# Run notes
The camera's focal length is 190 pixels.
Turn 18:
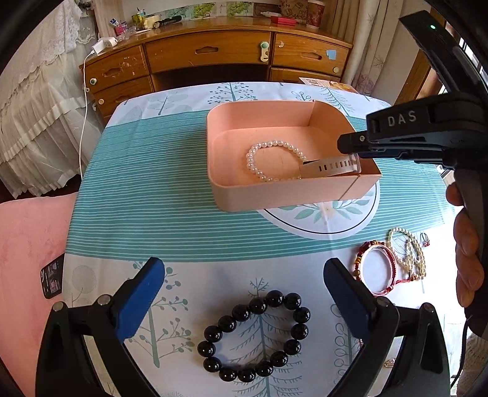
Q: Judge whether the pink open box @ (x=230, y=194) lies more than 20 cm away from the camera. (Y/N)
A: N
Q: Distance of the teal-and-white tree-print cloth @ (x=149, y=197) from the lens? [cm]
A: 19.9 cm
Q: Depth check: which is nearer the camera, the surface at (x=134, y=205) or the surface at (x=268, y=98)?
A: the surface at (x=134, y=205)
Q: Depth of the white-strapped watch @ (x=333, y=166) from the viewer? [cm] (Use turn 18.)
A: 16.5 cm
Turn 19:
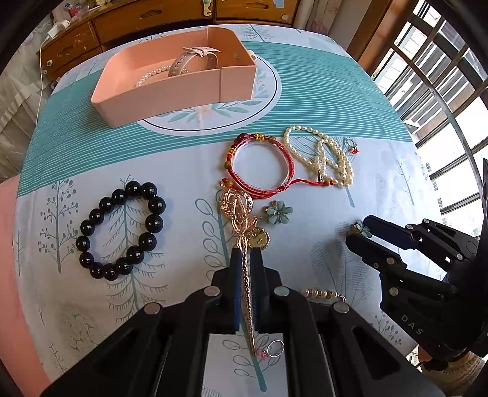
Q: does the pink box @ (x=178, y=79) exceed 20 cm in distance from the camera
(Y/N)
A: N
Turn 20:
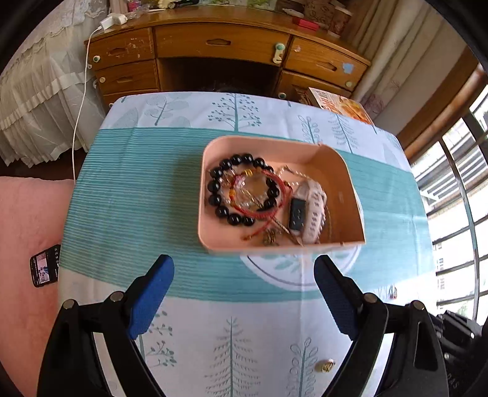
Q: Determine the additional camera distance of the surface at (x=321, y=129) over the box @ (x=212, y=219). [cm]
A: 10.1 cm
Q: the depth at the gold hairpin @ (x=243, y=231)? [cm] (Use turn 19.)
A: 15.1 cm
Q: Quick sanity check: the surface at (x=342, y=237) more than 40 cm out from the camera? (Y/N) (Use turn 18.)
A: N
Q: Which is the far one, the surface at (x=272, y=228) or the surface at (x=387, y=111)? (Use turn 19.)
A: the surface at (x=387, y=111)
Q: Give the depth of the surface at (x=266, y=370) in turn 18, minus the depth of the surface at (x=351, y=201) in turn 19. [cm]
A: -6.5 cm
